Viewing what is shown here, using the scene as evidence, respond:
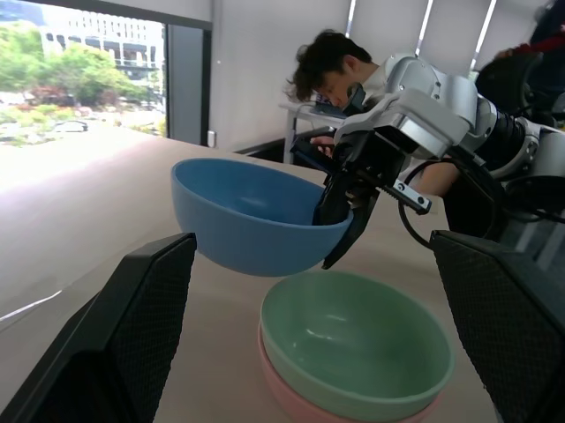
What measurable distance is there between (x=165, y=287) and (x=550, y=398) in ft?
0.252

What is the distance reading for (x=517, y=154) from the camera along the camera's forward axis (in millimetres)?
318

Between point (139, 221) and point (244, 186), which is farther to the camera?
point (139, 221)

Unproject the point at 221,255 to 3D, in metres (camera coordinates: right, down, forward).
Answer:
(-0.041, 0.028, 0.222)

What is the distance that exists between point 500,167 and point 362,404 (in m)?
0.265

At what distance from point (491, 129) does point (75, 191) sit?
52.4 centimetres

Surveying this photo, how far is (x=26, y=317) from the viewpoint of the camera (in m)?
0.287

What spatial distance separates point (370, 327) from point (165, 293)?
245 mm

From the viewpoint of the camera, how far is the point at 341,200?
0.856ft

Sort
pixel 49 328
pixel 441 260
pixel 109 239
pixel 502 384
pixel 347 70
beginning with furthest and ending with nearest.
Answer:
pixel 347 70 → pixel 109 239 → pixel 49 328 → pixel 441 260 → pixel 502 384

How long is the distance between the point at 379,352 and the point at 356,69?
2.632 feet

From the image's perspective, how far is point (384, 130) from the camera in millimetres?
225

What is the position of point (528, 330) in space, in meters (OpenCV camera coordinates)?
(0.044, 0.022, 0.062)

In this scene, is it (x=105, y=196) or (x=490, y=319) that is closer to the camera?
(x=490, y=319)

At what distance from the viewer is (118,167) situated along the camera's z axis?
0.598 m

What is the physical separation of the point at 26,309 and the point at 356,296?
28.5 centimetres

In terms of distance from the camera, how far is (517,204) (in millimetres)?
342

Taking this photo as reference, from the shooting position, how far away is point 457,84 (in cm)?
27.9

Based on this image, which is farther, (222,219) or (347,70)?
(347,70)

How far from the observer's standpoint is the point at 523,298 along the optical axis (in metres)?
0.064

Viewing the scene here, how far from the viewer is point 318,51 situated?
2.970 ft

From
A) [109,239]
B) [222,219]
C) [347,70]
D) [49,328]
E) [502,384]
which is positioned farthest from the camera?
[347,70]

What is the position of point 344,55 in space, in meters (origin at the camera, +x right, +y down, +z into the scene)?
(0.157, -0.407, 0.902)
